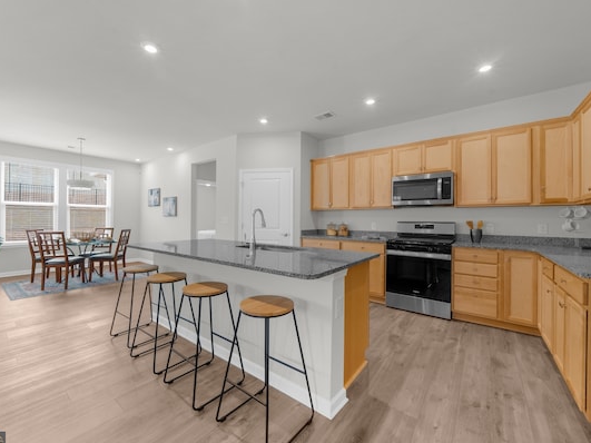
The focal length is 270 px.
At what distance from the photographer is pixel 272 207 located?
4.79m

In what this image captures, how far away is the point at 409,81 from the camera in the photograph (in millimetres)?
2982

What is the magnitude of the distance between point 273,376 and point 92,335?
6.94 ft

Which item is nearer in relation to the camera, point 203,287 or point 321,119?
point 203,287

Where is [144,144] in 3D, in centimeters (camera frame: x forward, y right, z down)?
(556, -315, -161)

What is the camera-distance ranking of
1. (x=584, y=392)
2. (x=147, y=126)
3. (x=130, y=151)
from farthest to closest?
(x=130, y=151) → (x=147, y=126) → (x=584, y=392)

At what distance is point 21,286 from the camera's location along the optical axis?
468cm

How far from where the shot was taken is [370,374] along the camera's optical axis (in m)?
2.21

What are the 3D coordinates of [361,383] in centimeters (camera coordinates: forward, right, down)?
(210, 50, 123)

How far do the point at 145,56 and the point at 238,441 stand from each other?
3142 mm

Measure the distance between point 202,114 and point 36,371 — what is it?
3.37 meters

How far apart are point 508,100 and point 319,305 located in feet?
11.9

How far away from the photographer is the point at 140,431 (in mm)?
1596

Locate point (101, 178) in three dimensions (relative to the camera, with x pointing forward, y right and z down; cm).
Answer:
(694, -504, -112)

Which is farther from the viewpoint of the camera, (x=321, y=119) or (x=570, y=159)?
(x=321, y=119)

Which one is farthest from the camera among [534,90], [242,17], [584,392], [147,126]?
[147,126]

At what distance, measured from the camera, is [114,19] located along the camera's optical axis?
2021 millimetres

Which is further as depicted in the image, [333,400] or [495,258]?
[495,258]

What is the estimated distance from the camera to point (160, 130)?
4.72 meters

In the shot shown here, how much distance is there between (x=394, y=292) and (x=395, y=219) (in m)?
1.21

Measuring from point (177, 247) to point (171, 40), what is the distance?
1.84m

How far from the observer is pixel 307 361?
1.87 m

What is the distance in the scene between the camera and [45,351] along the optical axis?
8.15 ft
